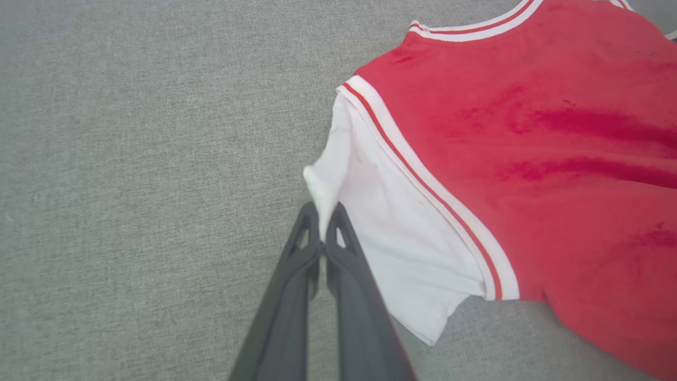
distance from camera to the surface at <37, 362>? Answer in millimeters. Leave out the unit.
136
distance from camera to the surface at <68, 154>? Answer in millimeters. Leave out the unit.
170
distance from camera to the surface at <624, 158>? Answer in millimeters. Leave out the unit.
190
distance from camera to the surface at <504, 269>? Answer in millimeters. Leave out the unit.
163
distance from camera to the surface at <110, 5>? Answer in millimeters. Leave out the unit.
219
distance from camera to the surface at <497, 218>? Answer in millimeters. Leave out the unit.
172
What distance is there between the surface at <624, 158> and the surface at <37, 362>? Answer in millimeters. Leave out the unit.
363
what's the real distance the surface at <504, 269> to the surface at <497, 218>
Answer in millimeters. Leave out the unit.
29
